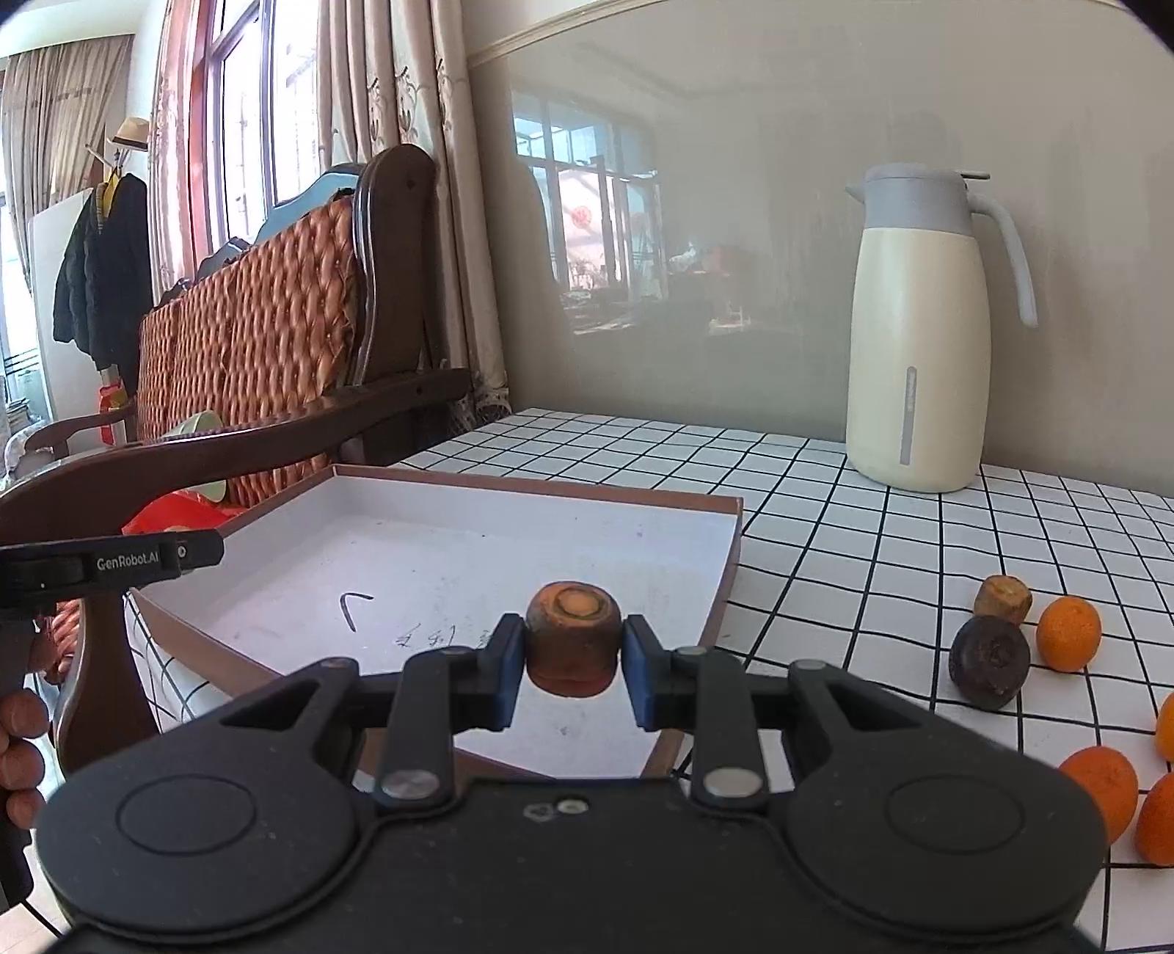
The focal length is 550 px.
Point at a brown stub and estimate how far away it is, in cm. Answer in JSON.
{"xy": [1002, 599], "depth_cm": 21.9}
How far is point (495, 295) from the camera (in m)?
0.76
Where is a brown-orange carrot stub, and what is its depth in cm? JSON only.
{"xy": [573, 643], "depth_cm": 13.2}
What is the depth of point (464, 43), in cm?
60.6
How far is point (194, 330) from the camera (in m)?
1.06
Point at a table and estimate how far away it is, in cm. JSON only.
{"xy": [844, 529], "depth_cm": 35.7}
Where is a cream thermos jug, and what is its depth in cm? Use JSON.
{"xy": [918, 331], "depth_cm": 35.2}
